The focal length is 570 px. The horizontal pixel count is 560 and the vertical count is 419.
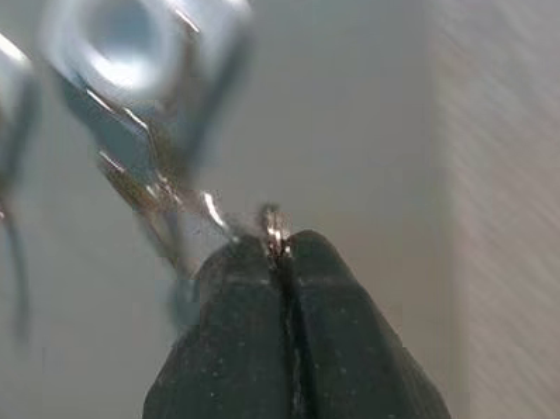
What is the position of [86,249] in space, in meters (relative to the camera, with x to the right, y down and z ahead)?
(-0.056, 0.012, 0.159)

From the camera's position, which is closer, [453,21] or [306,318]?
[306,318]

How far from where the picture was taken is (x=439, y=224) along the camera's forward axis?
12.2 cm

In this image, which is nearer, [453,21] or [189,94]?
[453,21]

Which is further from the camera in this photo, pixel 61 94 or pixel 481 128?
pixel 61 94

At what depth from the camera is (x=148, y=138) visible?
0.447 feet

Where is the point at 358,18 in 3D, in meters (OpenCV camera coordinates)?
(0.014, -0.036, 0.111)

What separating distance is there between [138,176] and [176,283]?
0.099 feet

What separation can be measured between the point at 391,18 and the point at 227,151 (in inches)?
1.75

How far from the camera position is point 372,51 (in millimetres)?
113

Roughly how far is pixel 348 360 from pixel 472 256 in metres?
0.066

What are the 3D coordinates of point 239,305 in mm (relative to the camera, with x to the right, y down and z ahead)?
(-5, 12, 73)

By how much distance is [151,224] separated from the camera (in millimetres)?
146

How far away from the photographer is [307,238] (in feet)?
0.333

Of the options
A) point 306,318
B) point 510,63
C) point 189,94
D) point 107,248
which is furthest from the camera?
point 107,248

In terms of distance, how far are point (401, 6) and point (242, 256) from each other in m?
0.055

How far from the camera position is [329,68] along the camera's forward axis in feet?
0.380

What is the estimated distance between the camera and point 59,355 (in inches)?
7.21

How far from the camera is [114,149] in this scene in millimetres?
142

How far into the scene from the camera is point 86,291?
166 millimetres

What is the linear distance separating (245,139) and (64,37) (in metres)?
0.048

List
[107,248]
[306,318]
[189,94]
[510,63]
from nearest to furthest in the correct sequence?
[306,318]
[510,63]
[189,94]
[107,248]

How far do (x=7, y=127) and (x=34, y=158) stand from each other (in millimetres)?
11
